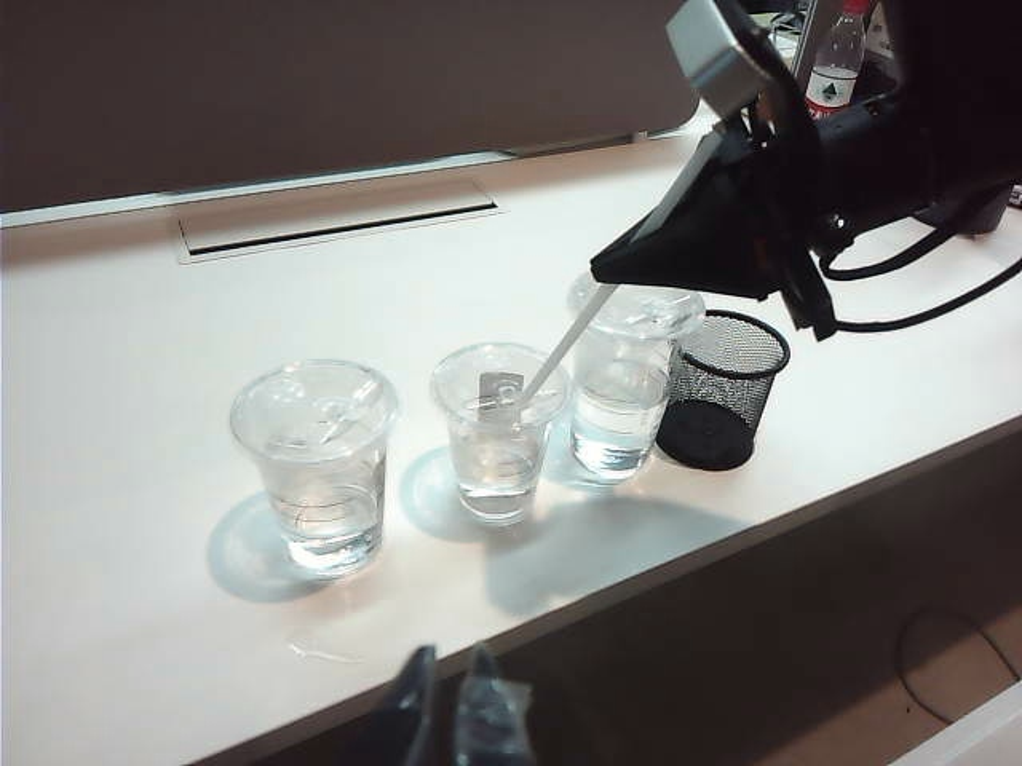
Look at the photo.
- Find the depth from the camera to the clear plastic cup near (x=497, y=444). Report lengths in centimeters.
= 47.2
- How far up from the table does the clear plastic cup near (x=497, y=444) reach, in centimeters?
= 11.1
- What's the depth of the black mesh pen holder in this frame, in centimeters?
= 53.9
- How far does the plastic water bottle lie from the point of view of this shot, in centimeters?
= 107.8
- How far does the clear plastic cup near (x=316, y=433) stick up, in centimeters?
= 12.7
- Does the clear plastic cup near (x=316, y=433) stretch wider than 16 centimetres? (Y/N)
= N
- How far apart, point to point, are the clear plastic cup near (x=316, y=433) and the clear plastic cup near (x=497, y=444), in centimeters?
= 11.6
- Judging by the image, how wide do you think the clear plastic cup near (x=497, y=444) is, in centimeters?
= 7.5
